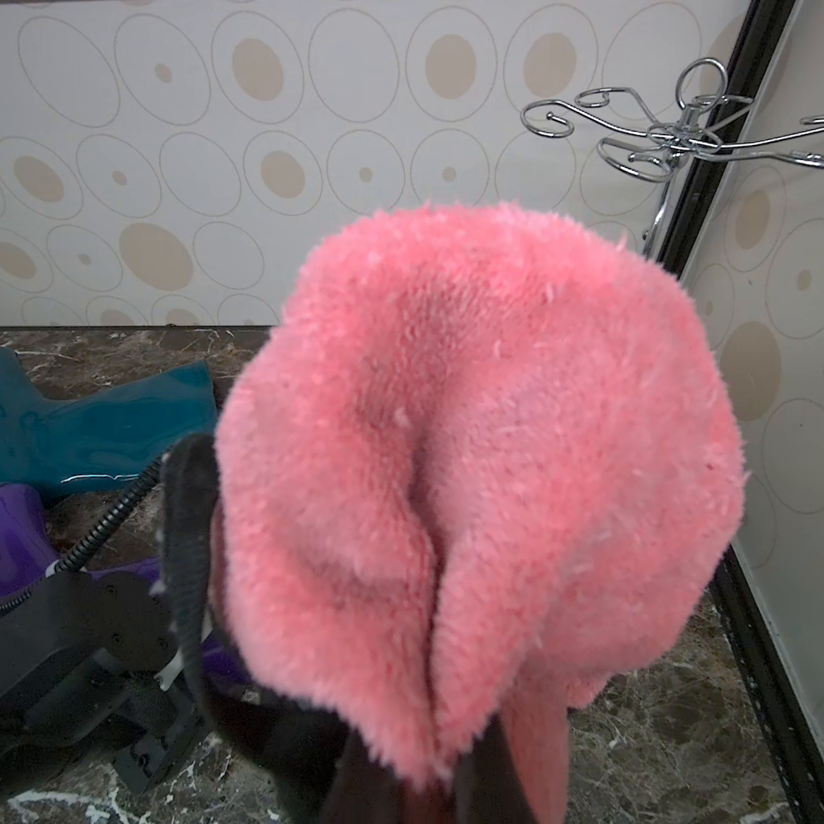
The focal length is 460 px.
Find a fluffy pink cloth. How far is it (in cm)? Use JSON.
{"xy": [481, 461], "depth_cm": 7.4}
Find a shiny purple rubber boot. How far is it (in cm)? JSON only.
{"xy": [1, 553], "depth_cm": 43.0}
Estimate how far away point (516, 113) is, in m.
0.56
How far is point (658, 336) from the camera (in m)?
0.07
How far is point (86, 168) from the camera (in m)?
0.61
